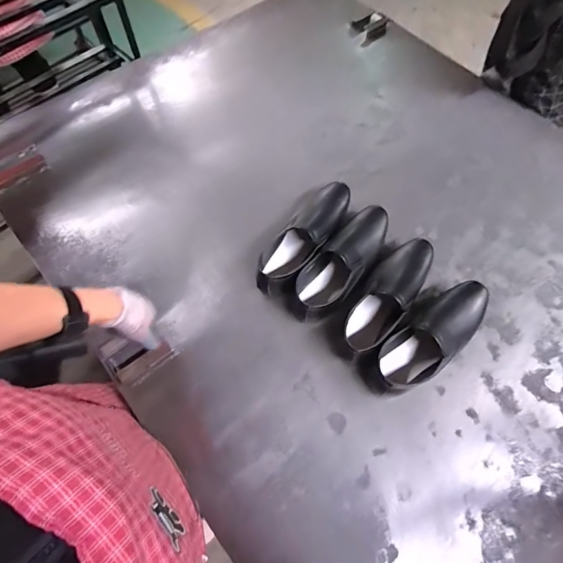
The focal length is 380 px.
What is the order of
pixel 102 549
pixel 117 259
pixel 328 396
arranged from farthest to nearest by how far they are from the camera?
pixel 117 259
pixel 328 396
pixel 102 549

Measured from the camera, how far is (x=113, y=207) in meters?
0.83

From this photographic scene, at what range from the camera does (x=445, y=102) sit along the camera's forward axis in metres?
0.99

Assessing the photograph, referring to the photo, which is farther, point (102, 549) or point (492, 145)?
point (492, 145)

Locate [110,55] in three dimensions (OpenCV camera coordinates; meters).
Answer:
(-0.622, -0.819, 1.369)

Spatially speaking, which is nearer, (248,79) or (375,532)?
(375,532)

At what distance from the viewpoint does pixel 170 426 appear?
662 mm

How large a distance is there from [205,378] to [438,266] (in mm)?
526

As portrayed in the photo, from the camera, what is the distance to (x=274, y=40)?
3.499 feet

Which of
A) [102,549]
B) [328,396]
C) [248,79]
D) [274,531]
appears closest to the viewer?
[102,549]

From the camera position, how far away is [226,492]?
61.8 cm

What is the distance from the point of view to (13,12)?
1.09 meters

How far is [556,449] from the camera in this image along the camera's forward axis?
0.65 m

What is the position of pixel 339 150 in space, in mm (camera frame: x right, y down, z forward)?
(145, -326, 938)

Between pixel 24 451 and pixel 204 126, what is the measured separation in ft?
2.83

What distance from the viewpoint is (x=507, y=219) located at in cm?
82.2

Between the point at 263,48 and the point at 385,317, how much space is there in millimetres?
822

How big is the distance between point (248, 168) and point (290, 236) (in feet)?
0.75

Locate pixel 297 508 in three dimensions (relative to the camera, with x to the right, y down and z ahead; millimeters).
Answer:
(25, 359, 597)

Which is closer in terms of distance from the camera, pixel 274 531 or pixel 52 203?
pixel 274 531

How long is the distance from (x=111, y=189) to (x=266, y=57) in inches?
22.30

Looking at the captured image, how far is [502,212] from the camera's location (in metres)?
0.83

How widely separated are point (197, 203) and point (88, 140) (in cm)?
29.6
